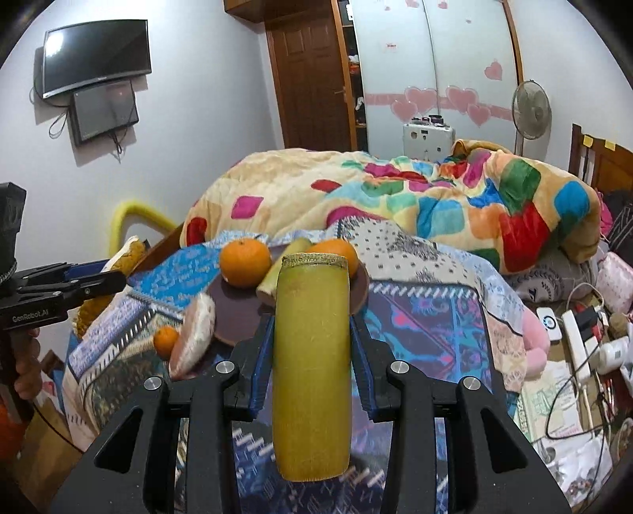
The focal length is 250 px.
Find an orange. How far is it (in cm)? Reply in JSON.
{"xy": [245, 259], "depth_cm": 27.7}
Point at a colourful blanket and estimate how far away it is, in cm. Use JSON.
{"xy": [497, 206], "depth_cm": 45.0}
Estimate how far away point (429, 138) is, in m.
1.337
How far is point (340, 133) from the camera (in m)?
2.338
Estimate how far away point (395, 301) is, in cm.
25.5
